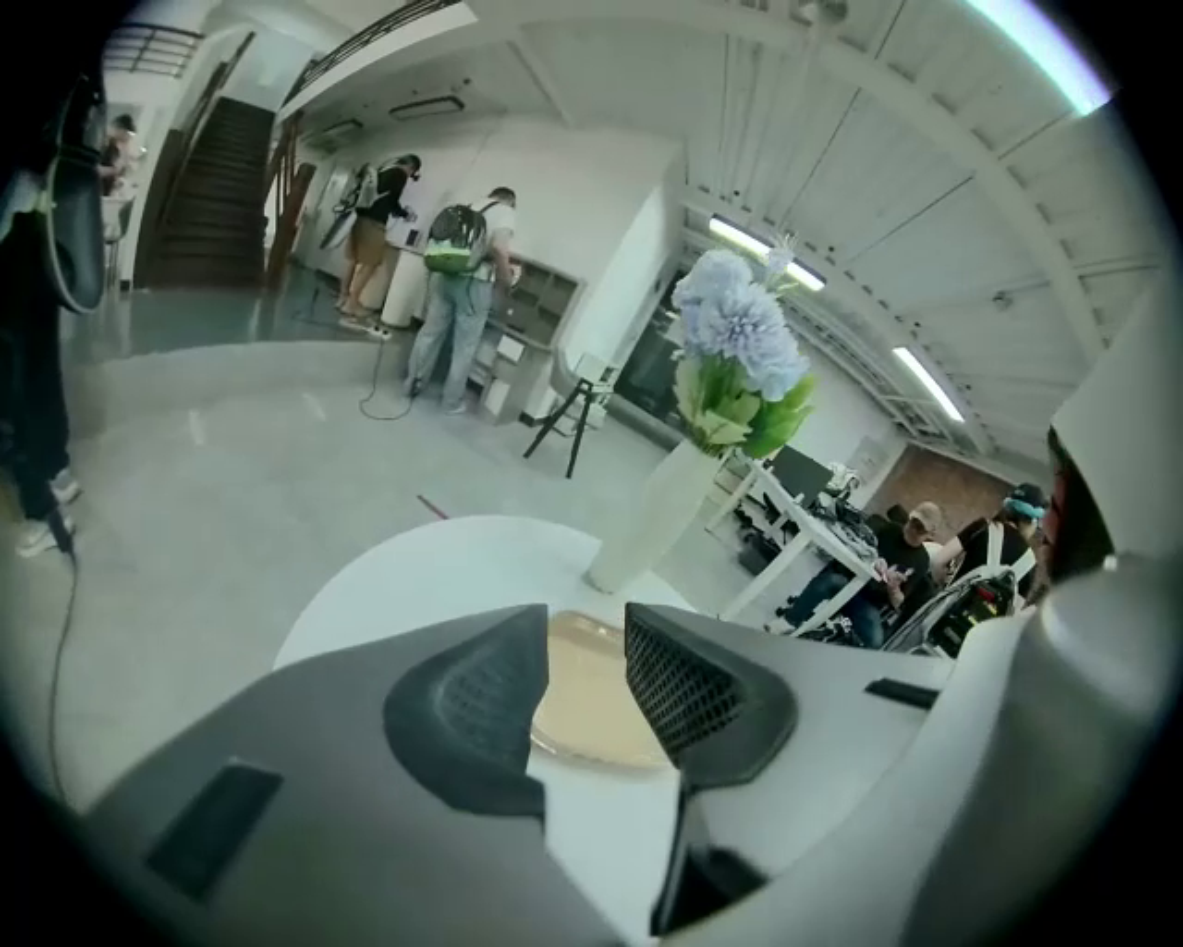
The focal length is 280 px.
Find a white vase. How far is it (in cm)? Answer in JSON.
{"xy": [651, 524], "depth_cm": 30.0}
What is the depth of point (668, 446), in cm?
508.1
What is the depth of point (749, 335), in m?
0.198
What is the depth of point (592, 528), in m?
1.841
